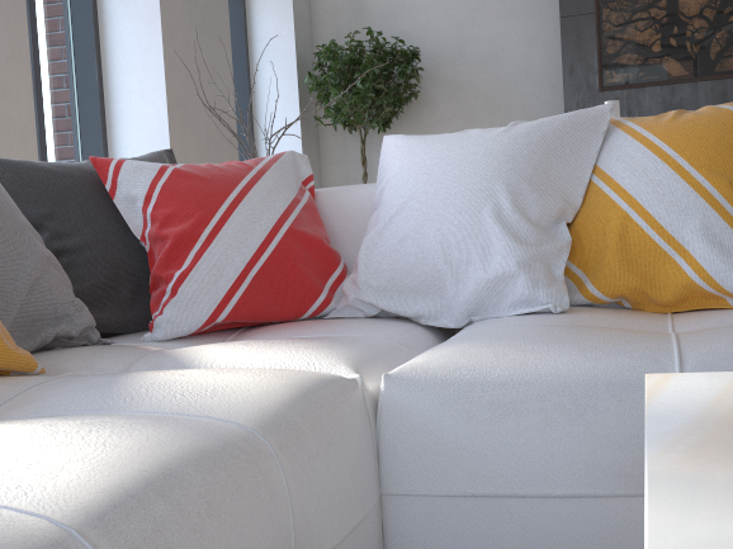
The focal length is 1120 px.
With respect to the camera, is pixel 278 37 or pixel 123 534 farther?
pixel 278 37

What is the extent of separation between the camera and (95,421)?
1146 millimetres

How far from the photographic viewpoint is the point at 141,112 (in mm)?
5576

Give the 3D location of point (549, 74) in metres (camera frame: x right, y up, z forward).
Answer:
(1.23, 1.35, 7.82)

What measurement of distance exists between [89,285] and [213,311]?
0.28 metres

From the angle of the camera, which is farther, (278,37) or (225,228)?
(278,37)

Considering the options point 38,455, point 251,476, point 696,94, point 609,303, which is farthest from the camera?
point 696,94

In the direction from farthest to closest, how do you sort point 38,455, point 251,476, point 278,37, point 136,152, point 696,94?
1. point 278,37
2. point 696,94
3. point 136,152
4. point 251,476
5. point 38,455

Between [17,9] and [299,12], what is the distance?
389 centimetres

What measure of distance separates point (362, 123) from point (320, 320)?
5.35 meters

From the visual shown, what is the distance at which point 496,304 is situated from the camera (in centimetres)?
217

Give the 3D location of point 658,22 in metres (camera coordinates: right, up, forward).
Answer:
(1.82, 1.58, 7.32)

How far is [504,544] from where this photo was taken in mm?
1577

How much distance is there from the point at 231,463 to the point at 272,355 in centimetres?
64

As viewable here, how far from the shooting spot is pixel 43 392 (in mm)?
1419

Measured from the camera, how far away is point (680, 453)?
76 centimetres

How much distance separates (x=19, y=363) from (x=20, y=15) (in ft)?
9.69

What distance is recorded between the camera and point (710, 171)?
2.11m

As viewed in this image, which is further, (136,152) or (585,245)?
(136,152)

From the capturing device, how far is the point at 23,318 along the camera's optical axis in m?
1.92

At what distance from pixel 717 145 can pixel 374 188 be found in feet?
2.51

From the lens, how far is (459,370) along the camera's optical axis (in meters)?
1.62

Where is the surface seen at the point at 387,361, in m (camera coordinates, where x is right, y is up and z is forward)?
(0.03, -0.14, 1.83)
